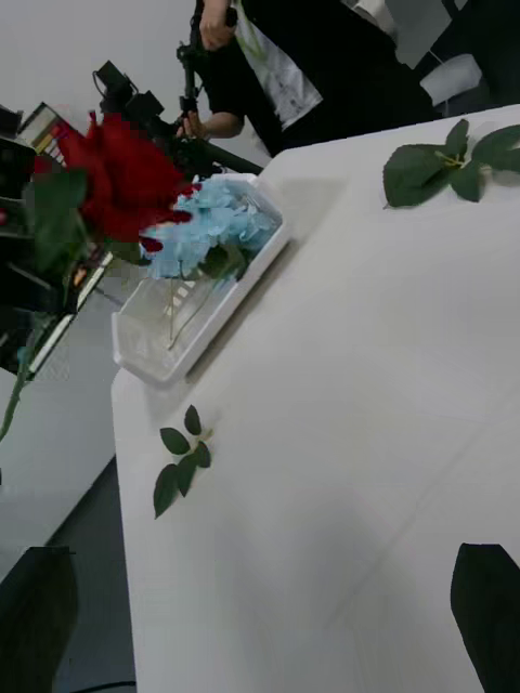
From the lens, the blue flowers at [212, 229] is about six hundred eighty-six millimetres away.
The camera is separated from the point at [161, 562] by five hundred six millimetres.
The vector from the blue flowers at [212, 229] to the point at [365, 8] has a length of one thousand one hundred twenty-four millimetres.
For the point at [234, 589] versus the point at [54, 377], the deeper object is the point at [54, 377].
Between the point at [462, 82] and the point at [94, 515], the one more in the foreground is the point at [462, 82].
distance from the point at [94, 515] to the point at [161, 562] is roughly two thousand five hundred forty-three millimetres
Looking through the camera, the point at [365, 8] is about one thousand two hundred ninety-three millimetres away.
